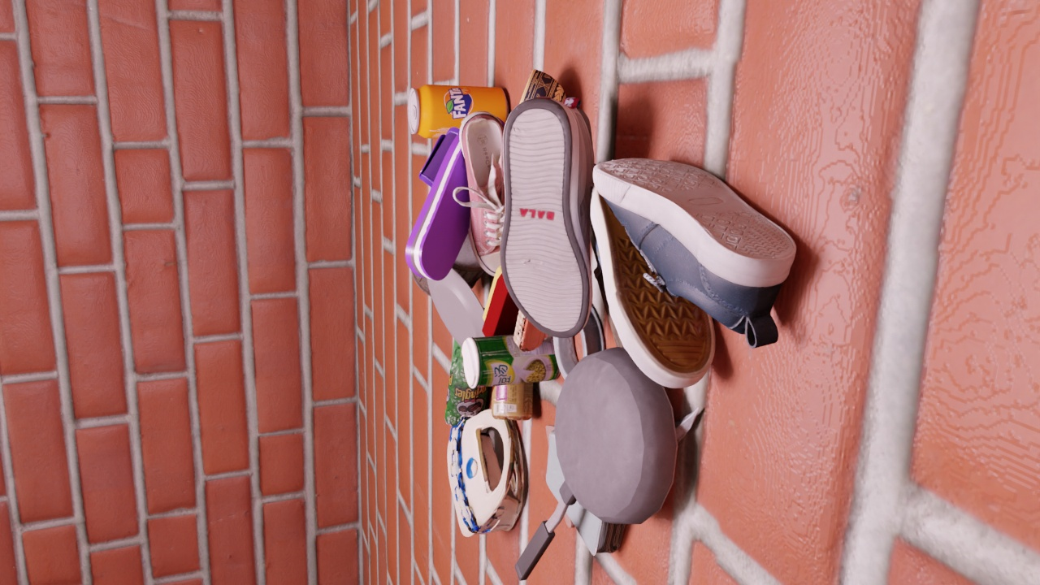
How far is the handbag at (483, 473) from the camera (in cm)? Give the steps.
Edges: (482, 410), (499, 531)
True span parallel to the image plane ≈ 19.7 cm
Span in pixels = √((499 − 482)² + (531 − 410)²) = 122 px
Focal length ≈ 750 px
Distance = focal length × true span ÷ span in pixels = 750 × 19.7 ÷ 122 = 121.1 cm
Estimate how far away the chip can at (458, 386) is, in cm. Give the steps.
Edges: (458, 342), (449, 425)
True span parallel to the image plane ≈ 14.4 cm
Span in pixels = √((458 − 449)² + (425 − 342)²) = 83 px
Distance = focal length × true span ÷ span in pixels = 750 × 14.4 ÷ 83 = 130.1 cm
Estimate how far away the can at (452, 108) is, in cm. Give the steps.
Edges: (407, 110), (510, 110)
True span parallel to the image plane ≈ 15.6 cm
Span in pixels = 510 − 407 = 103 px
Distance = focal length × true span ÷ span in pixels = 750 × 15.6 ÷ 103 = 113.6 cm
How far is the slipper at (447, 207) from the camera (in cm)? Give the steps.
Edges: (465, 118), (453, 268)
True span parallel to the image plane ≈ 21.8 cm
Span in pixels = √((465 − 453)² + (268 − 118)²) = 150 px
Distance = focal length × true span ÷ span in pixels = 750 × 21.8 ÷ 150 = 109.0 cm
